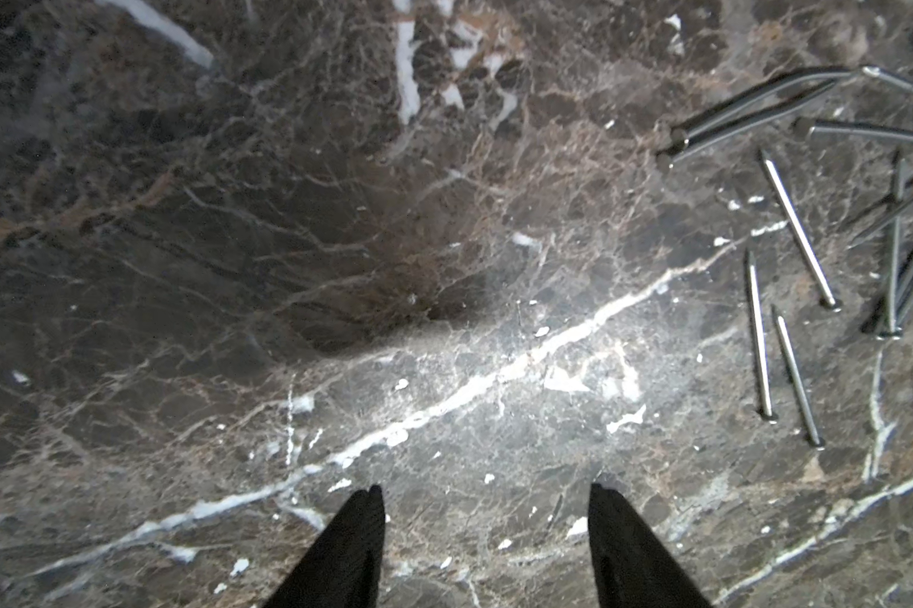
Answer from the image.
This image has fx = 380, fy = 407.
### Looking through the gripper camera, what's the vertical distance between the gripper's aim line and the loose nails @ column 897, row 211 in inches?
1.8 in up

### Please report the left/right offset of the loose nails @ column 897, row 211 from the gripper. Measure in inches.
6.4 in right

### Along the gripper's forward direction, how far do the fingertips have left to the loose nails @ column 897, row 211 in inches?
3.4 in

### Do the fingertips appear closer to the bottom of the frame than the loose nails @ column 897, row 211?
yes

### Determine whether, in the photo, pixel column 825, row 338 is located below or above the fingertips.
above

